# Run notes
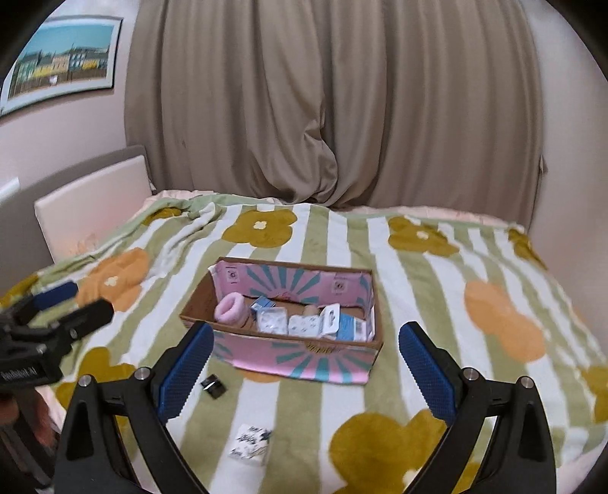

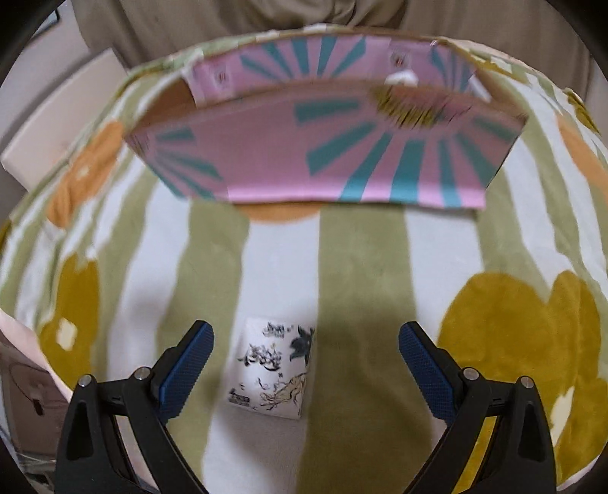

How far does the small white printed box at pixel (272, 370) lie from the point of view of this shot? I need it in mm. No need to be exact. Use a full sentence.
The camera is separated from the small white printed box at pixel (272, 370) by 124 mm.
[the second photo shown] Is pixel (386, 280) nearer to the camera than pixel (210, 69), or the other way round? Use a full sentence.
Of the two, pixel (210, 69) and pixel (386, 280), the one nearest the camera is pixel (386, 280).
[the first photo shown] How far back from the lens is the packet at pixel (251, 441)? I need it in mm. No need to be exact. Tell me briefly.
The depth of the packet at pixel (251, 441) is 242 mm.
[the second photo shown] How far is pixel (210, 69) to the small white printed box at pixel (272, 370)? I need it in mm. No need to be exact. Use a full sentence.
A straight line from pixel (210, 69) to the small white printed box at pixel (272, 370) would be 342 mm long.
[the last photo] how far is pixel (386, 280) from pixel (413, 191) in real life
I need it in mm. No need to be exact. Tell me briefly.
The 3D distance between pixel (413, 191) and pixel (386, 280) comes to 72 mm.
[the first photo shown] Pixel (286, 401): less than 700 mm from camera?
yes
